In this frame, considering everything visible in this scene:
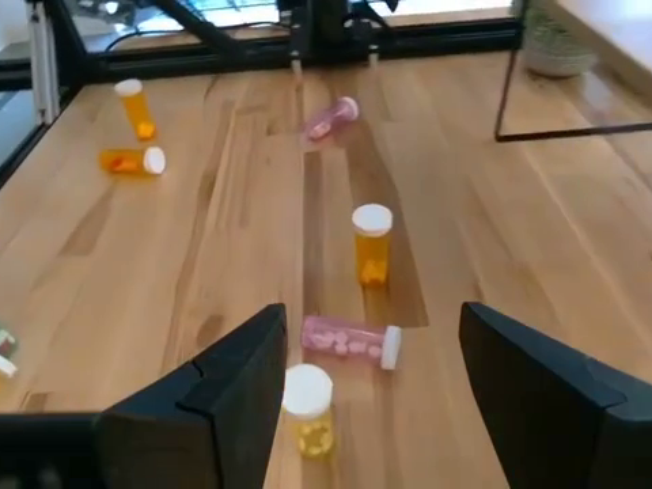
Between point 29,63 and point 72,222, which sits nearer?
point 72,222

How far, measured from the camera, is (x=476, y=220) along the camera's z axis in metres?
0.37

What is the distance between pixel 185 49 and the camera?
2.103 feet

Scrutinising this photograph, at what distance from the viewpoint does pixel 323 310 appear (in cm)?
31.6

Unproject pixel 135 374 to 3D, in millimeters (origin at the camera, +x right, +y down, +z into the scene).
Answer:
(-125, 85, 290)

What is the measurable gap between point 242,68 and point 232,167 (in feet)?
0.79

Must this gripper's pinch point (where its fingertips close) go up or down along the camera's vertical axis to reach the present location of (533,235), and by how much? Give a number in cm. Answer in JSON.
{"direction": "up", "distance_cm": 2.6}

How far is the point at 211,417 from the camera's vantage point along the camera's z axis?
2.30 inches

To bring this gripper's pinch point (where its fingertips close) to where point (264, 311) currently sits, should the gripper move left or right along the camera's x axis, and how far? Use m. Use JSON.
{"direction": "left", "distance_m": 0.028}

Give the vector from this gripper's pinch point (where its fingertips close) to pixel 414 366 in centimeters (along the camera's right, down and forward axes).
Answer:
(4.3, 5.9, 16.9)

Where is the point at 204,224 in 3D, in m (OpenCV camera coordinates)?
(-0.107, -0.017, 0.392)

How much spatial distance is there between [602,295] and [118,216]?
0.41m

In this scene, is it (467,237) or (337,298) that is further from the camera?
(467,237)

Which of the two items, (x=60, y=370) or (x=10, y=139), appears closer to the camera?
(x=60, y=370)

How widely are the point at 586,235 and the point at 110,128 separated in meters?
0.52

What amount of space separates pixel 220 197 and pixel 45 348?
0.19 m

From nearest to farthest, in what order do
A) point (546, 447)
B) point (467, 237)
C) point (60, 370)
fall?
point (546, 447), point (60, 370), point (467, 237)

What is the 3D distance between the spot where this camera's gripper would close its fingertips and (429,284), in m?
0.22

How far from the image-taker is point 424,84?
1.808ft

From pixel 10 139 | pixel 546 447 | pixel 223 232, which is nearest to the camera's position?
pixel 546 447

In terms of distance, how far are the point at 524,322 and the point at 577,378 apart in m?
0.25

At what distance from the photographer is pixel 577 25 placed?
29.0 cm

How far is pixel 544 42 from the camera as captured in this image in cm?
52.2

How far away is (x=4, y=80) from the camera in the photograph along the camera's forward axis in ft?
2.06

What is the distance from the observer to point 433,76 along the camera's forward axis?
0.56 meters

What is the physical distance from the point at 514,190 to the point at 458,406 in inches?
8.55

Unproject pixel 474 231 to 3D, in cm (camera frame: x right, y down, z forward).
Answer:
(12.3, -1.1, 35.9)
